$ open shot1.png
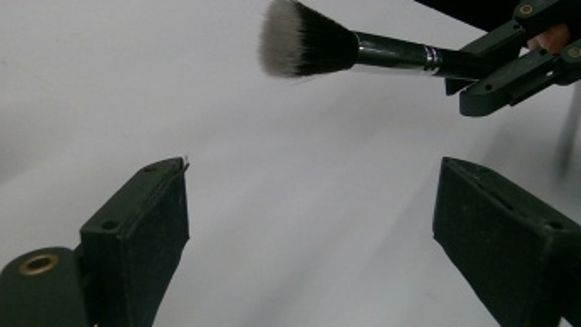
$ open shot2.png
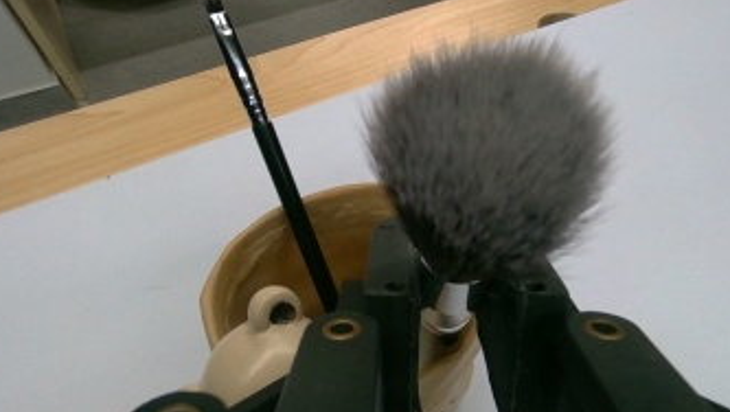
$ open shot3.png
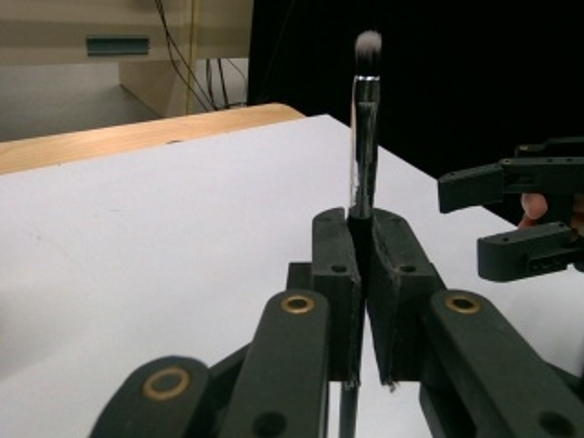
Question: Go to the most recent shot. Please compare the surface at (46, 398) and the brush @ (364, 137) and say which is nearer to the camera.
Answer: The brush @ (364, 137)

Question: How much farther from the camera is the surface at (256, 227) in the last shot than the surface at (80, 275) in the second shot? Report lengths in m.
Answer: 0.161 m

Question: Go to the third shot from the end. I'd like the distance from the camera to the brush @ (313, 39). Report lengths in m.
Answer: 0.114 m

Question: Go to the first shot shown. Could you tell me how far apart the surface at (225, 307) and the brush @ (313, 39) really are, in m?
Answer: 0.135 m

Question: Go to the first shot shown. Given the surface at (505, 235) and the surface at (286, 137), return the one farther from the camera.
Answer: The surface at (286, 137)

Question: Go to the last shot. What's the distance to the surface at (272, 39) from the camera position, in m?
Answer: 1.422 m

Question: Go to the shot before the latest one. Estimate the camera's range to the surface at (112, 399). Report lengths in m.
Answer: 0.187 m

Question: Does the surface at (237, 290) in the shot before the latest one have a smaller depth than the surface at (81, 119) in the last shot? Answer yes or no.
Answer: Yes

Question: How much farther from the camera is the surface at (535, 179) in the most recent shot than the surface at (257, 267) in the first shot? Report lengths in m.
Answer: 0.030 m

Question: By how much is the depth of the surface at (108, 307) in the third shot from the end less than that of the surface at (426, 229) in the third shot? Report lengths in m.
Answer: 0.373 m

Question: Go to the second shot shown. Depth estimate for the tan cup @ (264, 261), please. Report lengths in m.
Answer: 0.143 m

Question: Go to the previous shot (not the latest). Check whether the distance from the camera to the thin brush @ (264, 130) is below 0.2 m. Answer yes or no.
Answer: Yes

